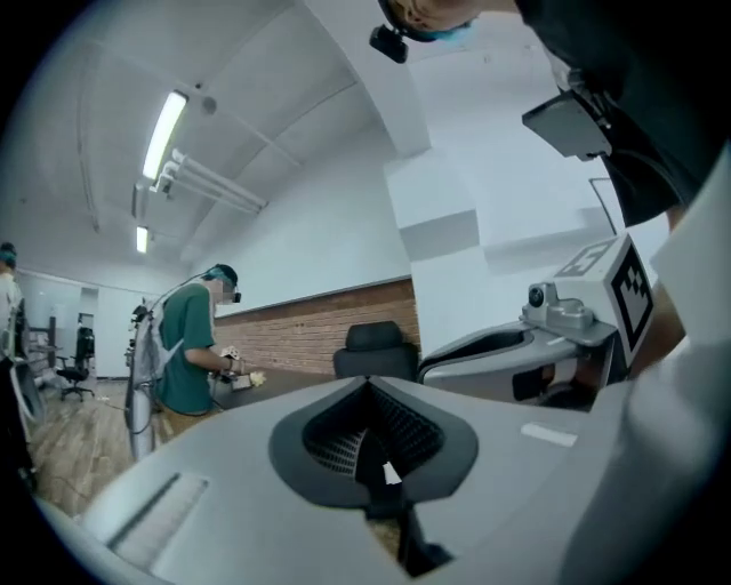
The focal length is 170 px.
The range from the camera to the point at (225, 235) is 240.7 centimetres.
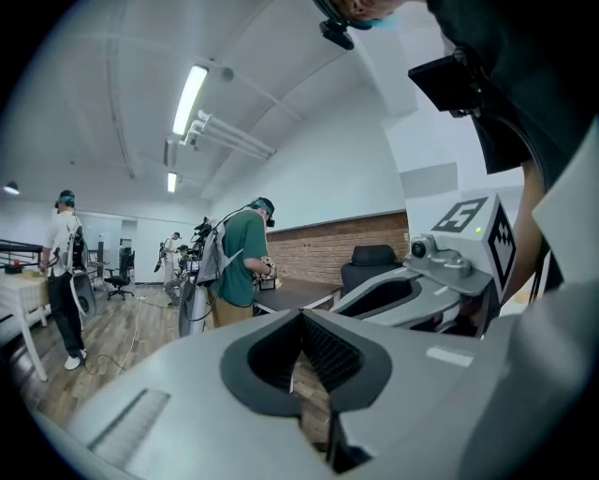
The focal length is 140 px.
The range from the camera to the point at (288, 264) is 186.3 centimetres.
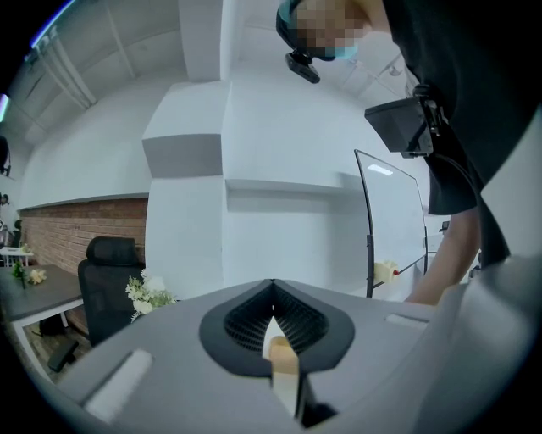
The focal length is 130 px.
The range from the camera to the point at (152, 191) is 50.8 centimetres.
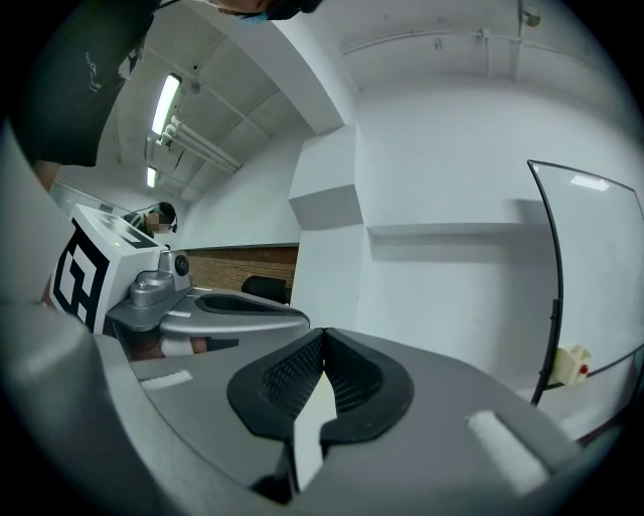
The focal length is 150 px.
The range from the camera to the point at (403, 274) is 73.5 centimetres.
